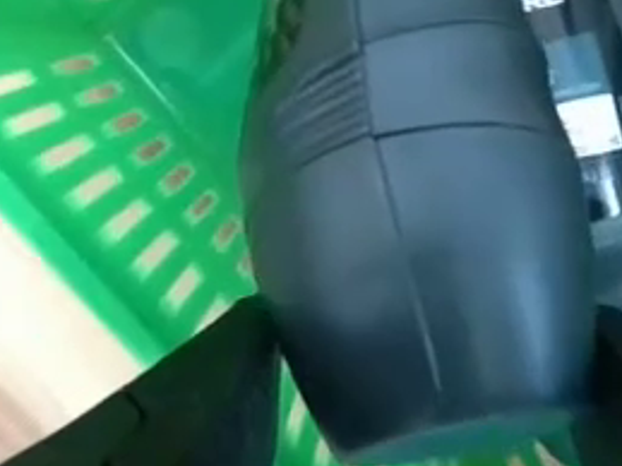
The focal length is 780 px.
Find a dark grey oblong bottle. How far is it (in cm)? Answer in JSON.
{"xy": [409, 212], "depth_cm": 8.6}
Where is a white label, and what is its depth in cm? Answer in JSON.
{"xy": [577, 94], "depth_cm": 11.8}
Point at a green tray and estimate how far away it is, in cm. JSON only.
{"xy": [13, 22], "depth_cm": 12.8}
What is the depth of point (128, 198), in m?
0.127
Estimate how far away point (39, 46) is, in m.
0.133
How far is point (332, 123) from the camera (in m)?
0.089
